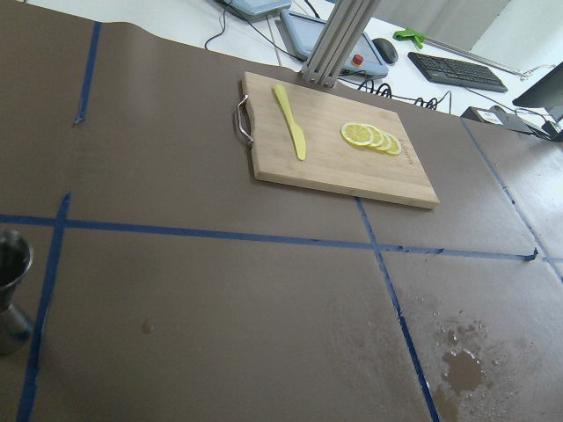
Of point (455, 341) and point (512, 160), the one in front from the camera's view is point (455, 341).
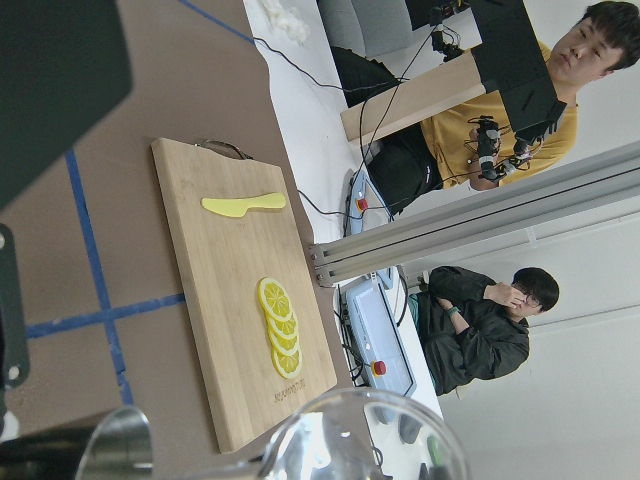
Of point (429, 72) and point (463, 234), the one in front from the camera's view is point (463, 234).
